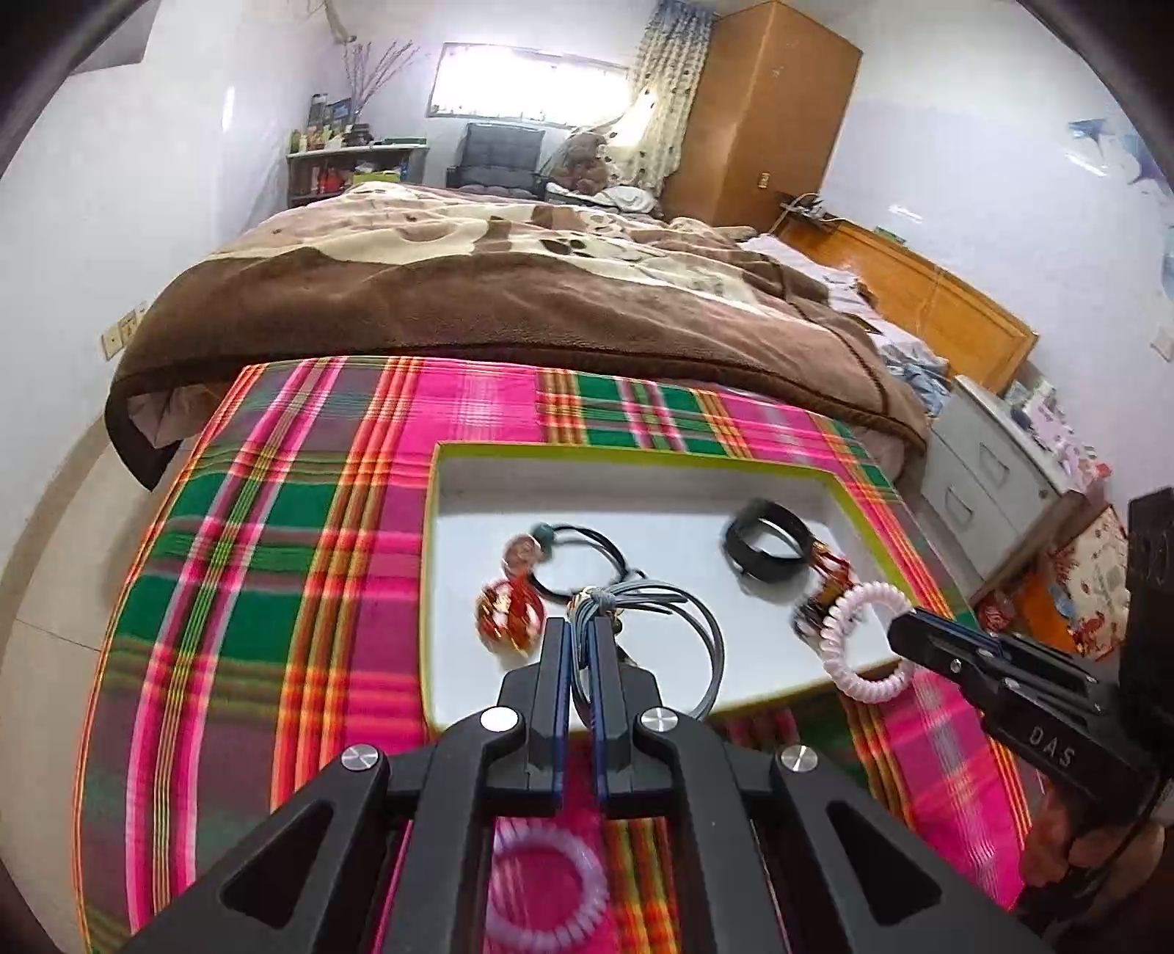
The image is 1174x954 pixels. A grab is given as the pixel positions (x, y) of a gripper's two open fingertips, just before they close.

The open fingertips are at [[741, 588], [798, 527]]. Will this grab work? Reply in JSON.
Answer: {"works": true}

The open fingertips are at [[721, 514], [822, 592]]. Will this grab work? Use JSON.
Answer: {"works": false, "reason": "blocked"}

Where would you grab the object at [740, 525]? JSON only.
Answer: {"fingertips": [[715, 513], [792, 602]]}

